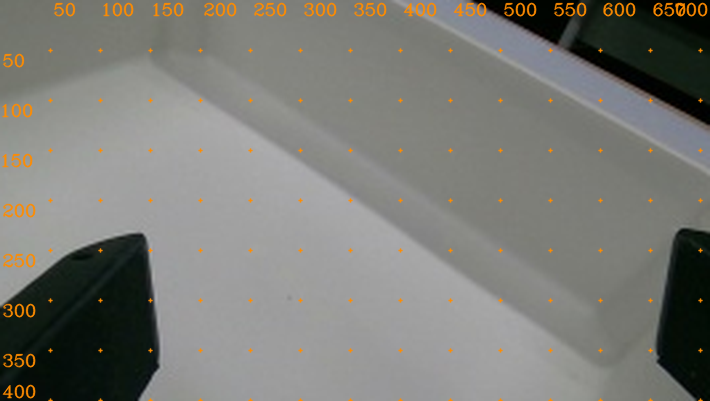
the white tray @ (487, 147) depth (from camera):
0.25 metres
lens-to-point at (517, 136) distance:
0.24 metres
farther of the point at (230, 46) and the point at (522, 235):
the point at (230, 46)
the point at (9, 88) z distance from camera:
0.26 metres
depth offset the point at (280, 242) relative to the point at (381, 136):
-0.04 metres
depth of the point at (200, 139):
0.28 metres
